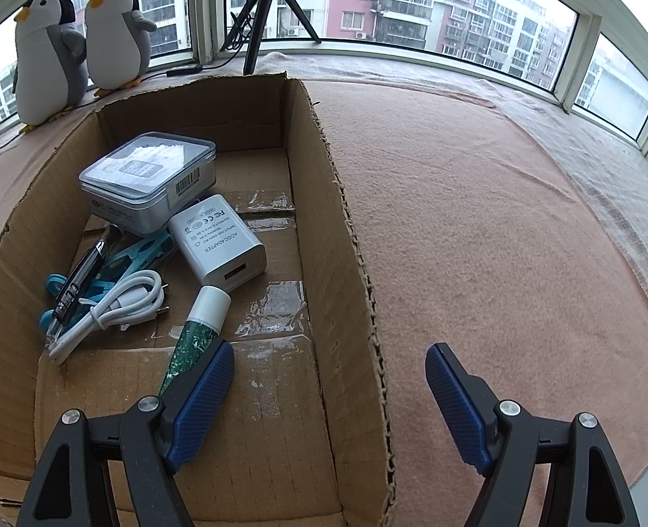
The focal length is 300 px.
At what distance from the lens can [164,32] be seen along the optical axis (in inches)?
15.64

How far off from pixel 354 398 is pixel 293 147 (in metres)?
0.167

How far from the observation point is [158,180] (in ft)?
0.437

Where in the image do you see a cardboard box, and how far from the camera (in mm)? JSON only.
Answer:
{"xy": [322, 230], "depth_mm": 123}

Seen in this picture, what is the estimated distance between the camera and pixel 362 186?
8.25 inches

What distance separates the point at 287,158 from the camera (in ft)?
0.705

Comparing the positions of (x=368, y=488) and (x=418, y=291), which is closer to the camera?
(x=368, y=488)

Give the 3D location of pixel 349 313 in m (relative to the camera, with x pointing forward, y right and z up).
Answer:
(0.092, 0.008, -0.016)

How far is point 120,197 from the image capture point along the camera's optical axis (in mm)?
125

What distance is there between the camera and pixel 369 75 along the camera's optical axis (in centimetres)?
39.9

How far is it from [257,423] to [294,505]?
38 mm

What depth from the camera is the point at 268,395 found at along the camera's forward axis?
0.115m

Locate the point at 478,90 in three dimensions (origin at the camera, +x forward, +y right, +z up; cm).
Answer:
(44.5, 29.4, 33.2)

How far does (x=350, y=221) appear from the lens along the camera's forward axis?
0.096 meters

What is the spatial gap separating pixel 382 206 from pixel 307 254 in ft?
0.250

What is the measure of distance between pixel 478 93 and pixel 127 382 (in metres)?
0.620

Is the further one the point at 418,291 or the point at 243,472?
the point at 418,291

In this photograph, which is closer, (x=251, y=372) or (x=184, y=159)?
(x=251, y=372)
